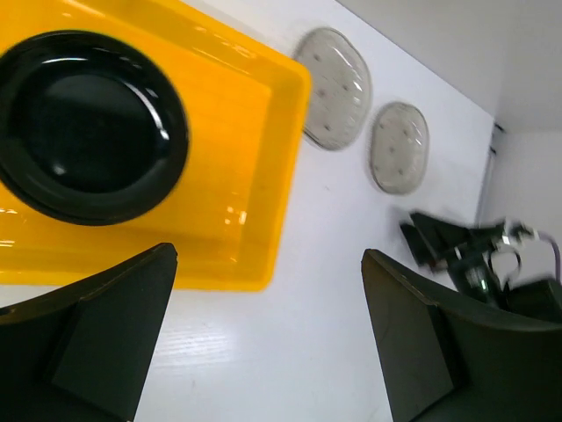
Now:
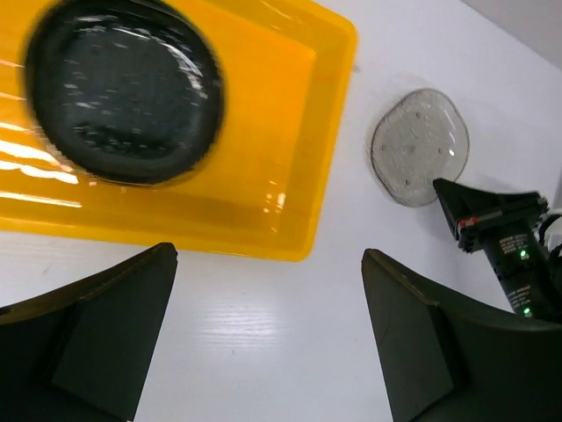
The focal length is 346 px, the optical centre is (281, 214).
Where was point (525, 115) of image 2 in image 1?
[450, 146]
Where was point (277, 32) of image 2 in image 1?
[235, 71]
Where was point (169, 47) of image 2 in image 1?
[132, 88]
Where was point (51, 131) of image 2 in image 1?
[6, 174]
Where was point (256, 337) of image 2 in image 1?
[216, 365]
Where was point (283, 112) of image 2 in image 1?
[241, 146]
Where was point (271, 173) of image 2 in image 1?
[230, 205]
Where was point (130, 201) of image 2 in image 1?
[87, 239]
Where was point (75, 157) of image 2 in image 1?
[33, 200]
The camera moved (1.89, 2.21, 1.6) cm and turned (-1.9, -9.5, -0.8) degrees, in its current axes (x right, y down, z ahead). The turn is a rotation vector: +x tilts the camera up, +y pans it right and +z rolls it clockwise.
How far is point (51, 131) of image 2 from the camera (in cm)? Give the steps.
Same point in image 1: (6, 174)
Lens distortion: small
Corrected for the turn = (6, 174) rotated by (1.9, 9.5, 0.8) degrees = (89, 164)
Shift in x = 89 − 51 = 38 px
Pixels from centre = 89 − 281 = -192 px
Depth = (focal length × move right − pixels from centre × move ahead) ÷ shift = (346 × 1.89 − (-192) × 1.6) ÷ 38 = (653.94 − (-307.2)) ÷ 38 = 961.14 ÷ 38 = 25.3 cm
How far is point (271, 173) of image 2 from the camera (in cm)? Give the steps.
Same point in image 1: (230, 205)
Lens distortion: small
Corrected for the turn = (230, 205) rotated by (1.9, 9.5, 0.8) degrees = (288, 193)
Shift in y = 193 − 173 = 20 px
Pixels from centre = 193 − 214 = -21 px
Depth = (focal length × move down − pixels from centre × move ahead) ÷ shift = (346 × 2.21 − (-21) × 1.6) ÷ 20 = (764.66 − (-33.6)) ÷ 20 = 798.26 ÷ 20 = 39.9 cm
